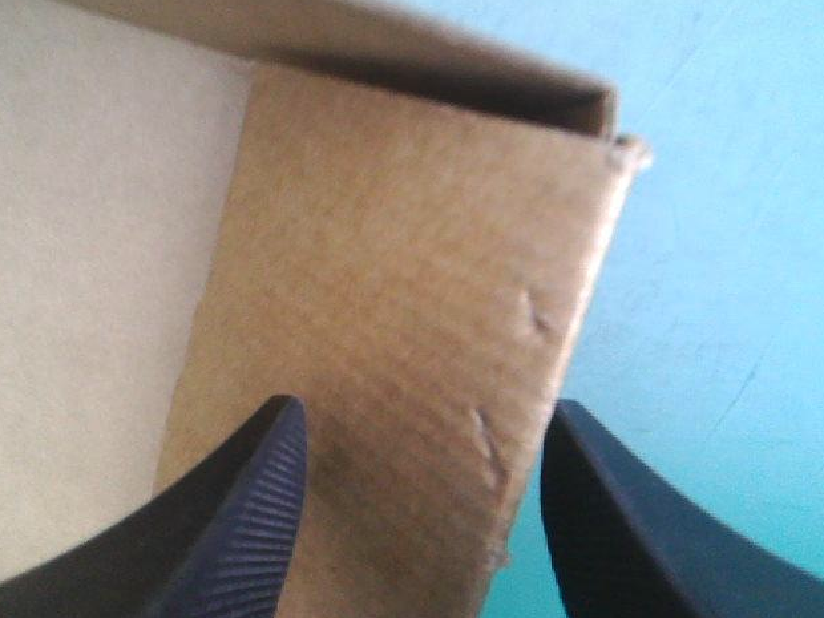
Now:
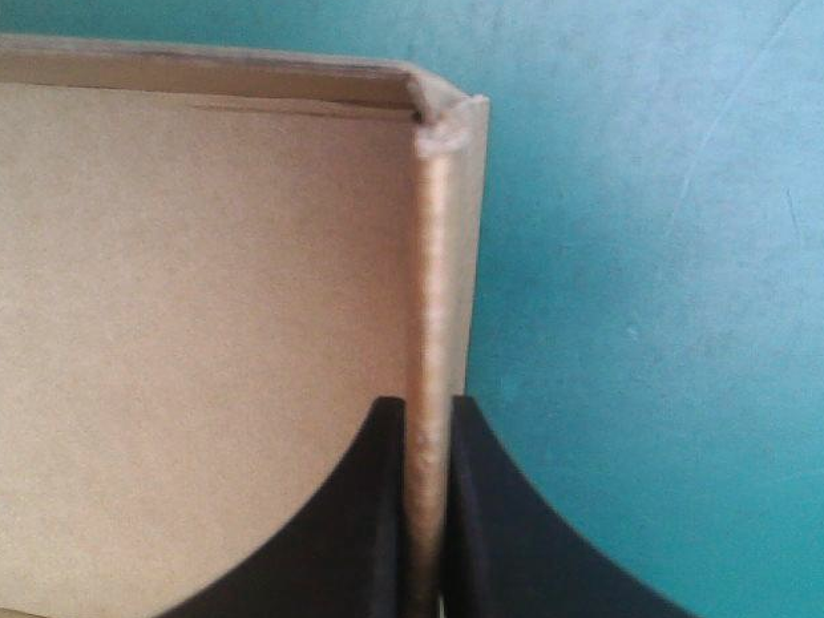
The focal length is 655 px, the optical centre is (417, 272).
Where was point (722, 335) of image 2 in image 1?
[612, 326]
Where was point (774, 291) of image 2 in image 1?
[653, 292]
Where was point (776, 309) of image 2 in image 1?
[654, 306]
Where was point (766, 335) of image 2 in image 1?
[645, 328]
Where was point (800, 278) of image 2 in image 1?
[672, 282]
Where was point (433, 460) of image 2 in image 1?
moved
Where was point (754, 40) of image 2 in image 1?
[648, 91]
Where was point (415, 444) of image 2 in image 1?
moved
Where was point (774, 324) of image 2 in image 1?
[651, 319]
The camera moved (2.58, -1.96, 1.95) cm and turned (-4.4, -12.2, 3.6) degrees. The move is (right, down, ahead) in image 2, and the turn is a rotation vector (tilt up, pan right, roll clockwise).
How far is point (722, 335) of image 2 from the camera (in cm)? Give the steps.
In image 1: (612, 326)
Lens distortion: small
Without the rotation = (612, 326) rotated by (4.4, 12.2, -3.6) degrees = (778, 260)
Parallax in y = 260 - 335 = -75 px
Pixels from centre = 260 - 272 = -12 px
Depth = (focal length × move down - pixels from centre × move ahead) / parallax = (655 × (-1.96) - (-12) × 1.95) / (-75) = (-1283.8 - (-23.4)) / (-75) = -1260.4 / (-75) = 16.8 cm
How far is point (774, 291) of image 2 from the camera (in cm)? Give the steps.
In image 1: (653, 292)
Lens distortion: small
Without the rotation = (653, 292) rotated by (4.4, 12.2, -3.6) degrees = (826, 220)
Parallax in y = 220 - 291 = -71 px
Pixels from centre = 220 - 272 = -52 px
Depth = (focal length × move down - pixels from centre × move ahead) / parallax = (655 × (-1.96) - (-52) × 1.95) / (-71) = (-1283.8 - (-101.4)) / (-71) = -1182.4 / (-71) = 16.7 cm
